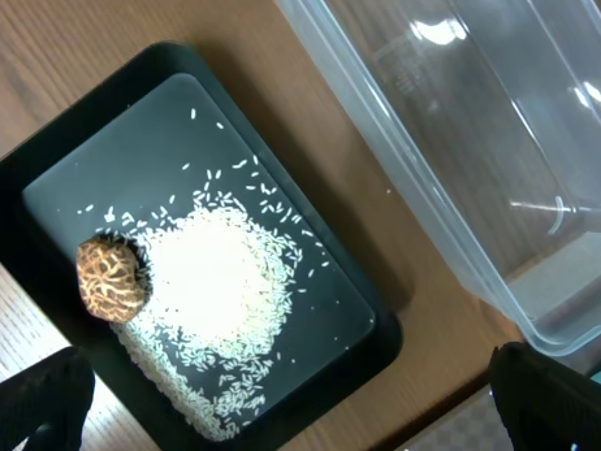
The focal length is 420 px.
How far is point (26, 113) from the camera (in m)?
0.309
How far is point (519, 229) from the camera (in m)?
0.340
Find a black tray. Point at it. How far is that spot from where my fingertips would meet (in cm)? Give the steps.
Where the fingertips would meet: pixel (289, 367), depth ≈ 9.5 cm
Black tray: pixel (112, 147), depth ≈ 31.2 cm
Ahead = object depth − fingertip depth = 31.2 − 9.5 = 21.7 cm
Right of the fingertips ≈ -13.3 cm
Down from the fingertips ≈ -8.6 cm
Straight-line distance = √(ahead² + right² + down²) = √(21.7² + (-13.3)² + (-8.6)²) = 26.9 cm
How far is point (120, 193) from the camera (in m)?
0.315
